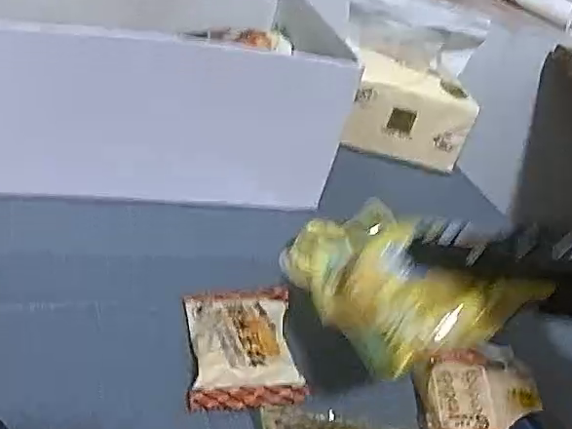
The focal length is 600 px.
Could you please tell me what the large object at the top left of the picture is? An open white box.
Quick one: the rectangular orange-edged biscuit packet at [246, 348] or the cream tissue box at [411, 120], which is farther out from the camera? cream tissue box
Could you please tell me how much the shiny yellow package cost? Sorry, the photo can't show that.
Tell me the width of the rectangular orange-edged biscuit packet at [246, 348] in the real world. [cm] Just the number. 4.9
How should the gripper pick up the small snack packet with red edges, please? Gently, to avoid crushing the contents.
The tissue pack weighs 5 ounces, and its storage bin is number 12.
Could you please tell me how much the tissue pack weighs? The tissue pack weighs 5 ounces.
